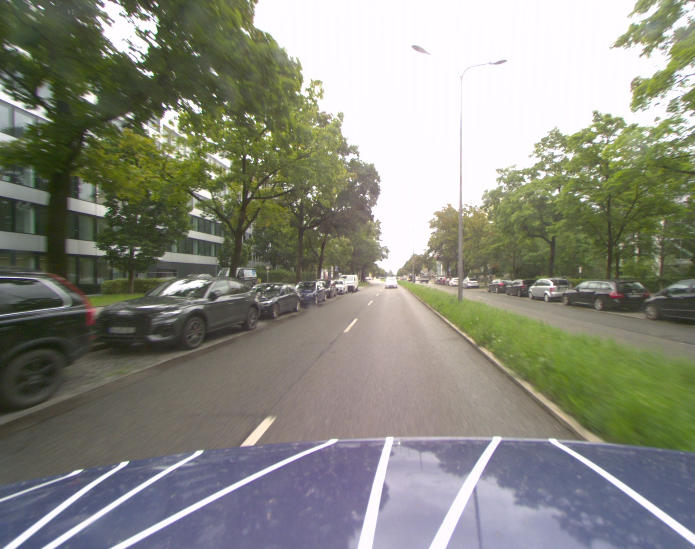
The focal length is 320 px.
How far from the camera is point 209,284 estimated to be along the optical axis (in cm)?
908

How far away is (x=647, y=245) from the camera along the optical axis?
2509cm

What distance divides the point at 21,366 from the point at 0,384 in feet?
0.82

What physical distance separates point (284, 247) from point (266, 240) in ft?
12.2

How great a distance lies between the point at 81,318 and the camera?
5394 millimetres

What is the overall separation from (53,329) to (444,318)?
9.26m

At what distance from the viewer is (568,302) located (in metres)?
16.2

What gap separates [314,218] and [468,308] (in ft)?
58.0

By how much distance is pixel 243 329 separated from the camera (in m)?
10.0

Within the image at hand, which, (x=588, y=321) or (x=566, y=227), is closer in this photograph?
(x=588, y=321)

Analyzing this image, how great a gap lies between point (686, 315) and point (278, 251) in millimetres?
52349

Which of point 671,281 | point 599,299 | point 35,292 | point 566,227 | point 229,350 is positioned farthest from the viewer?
point 671,281

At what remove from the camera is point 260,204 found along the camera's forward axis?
18.5 metres

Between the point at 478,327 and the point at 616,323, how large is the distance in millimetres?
7032

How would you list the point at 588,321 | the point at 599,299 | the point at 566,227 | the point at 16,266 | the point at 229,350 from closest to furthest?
the point at 229,350 → the point at 588,321 → the point at 599,299 → the point at 566,227 → the point at 16,266

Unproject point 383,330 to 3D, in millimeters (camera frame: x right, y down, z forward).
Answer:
(1176, 1740, 9708)

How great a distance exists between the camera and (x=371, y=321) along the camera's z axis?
11926 mm

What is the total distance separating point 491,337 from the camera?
19.8 feet

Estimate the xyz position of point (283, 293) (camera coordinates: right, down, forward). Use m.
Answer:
(-2.79, 0.86, 15.13)

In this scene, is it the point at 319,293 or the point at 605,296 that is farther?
the point at 319,293

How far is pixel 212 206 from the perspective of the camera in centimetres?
1473

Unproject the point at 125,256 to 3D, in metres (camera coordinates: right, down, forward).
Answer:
(-16.78, -1.35, 27.15)

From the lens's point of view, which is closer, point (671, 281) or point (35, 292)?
point (35, 292)
